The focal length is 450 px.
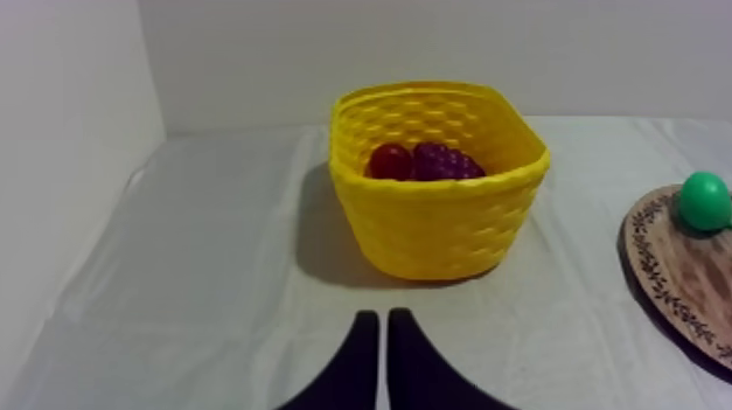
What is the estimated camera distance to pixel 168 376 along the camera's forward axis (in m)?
0.33

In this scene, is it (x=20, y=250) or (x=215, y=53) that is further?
(x=215, y=53)

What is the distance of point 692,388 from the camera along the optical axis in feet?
0.83

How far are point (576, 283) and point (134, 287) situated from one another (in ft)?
1.43

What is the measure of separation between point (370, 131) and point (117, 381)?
386mm

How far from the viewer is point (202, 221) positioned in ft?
1.68

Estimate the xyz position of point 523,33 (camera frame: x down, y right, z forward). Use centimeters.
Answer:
(-26.4, 24.0, 62.7)

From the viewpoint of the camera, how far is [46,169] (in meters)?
0.42

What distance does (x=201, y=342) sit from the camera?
0.36 m

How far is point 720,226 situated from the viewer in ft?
1.27

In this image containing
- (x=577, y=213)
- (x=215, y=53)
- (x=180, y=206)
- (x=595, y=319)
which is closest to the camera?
(x=595, y=319)

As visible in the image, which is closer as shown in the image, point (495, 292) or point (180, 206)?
point (495, 292)

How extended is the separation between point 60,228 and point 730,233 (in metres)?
0.77

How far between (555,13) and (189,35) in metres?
0.57

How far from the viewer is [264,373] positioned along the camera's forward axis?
325 mm

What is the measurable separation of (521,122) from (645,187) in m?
0.23

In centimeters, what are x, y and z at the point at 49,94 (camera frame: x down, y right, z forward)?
(-13.2, -37.1, 42.3)

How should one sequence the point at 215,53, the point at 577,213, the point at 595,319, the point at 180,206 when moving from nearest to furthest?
the point at 595,319, the point at 577,213, the point at 180,206, the point at 215,53

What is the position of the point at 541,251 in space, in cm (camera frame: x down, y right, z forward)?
(4.4, 16.8, 41.0)

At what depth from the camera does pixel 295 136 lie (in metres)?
0.67

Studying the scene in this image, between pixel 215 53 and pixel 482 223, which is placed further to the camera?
pixel 215 53

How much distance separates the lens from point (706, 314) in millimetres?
302

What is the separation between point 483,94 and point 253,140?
35.9 cm
